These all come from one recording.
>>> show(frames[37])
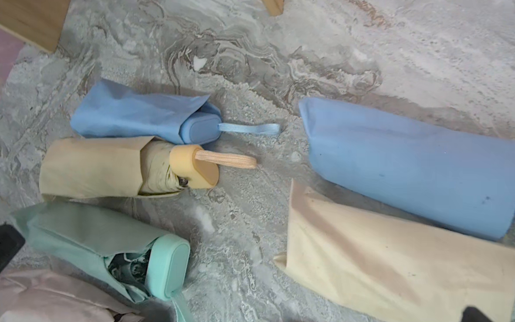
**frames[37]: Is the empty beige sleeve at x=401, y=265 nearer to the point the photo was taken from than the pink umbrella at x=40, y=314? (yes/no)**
Yes

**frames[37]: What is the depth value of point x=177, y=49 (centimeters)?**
40.2 centimetres

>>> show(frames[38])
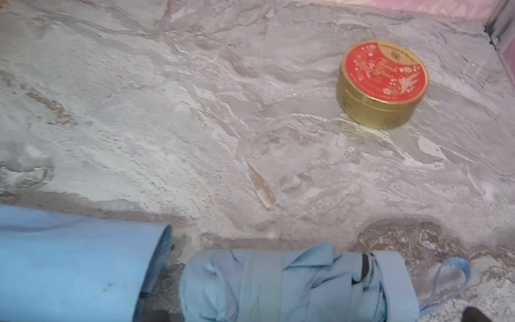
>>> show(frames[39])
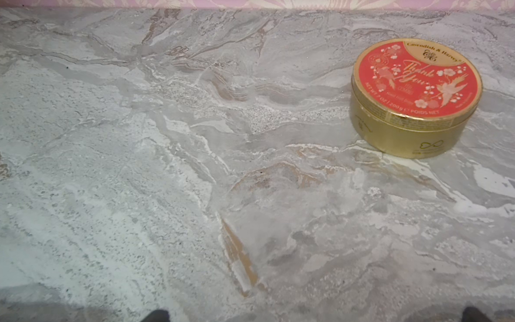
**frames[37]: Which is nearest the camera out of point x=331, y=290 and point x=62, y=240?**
Point x=331, y=290

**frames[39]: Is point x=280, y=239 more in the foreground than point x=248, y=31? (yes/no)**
Yes

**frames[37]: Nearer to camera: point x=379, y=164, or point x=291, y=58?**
Point x=379, y=164

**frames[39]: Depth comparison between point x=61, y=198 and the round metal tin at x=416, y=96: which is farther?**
Point x=61, y=198

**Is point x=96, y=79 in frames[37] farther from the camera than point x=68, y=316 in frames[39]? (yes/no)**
Yes

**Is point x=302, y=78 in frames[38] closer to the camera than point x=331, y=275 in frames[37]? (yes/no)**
No

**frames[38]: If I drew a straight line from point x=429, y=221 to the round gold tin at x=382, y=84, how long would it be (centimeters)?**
13.8 centimetres

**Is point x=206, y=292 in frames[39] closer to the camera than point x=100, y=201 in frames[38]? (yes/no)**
Yes

